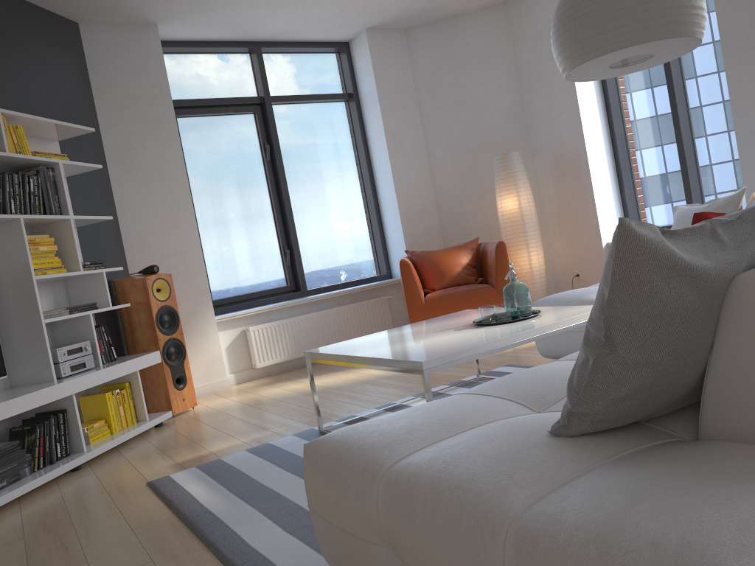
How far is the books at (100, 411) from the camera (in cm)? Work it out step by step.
Edges: (110, 391), (110, 433)
Real size ~ 25.8 cm
Size in pixels = 433 - 391 = 42 px
Focal length ~ 650 px
Distance from the camera = focal length * real size / size in pixels = 650 * 25.8 / 42 = 399.3 cm
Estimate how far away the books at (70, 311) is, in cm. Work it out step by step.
Edges: (43, 315), (97, 305)
Real size ~ 34.3 cm
Size in pixels = sqrt((97 - 43)**2 + (315 - 305)**2) = 55 px
Distance from the camera = focal length * real size / size in pixels = 650 * 34.3 / 55 = 405.4 cm
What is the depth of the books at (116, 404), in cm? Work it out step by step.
Edges: (102, 389), (121, 430)
Real size ~ 28.7 cm
Size in pixels = sqrt((121 - 102)**2 + (430 - 389)**2) = 45 px
Distance from the camera = focal length * real size / size in pixels = 650 * 28.7 / 45 = 414.6 cm
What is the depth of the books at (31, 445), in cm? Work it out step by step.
Edges: (33, 421), (33, 470)
Real size ~ 26.3 cm
Size in pixels = 470 - 421 = 49 px
Distance from the camera = focal length * real size / size in pixels = 650 * 26.3 / 49 = 348.9 cm
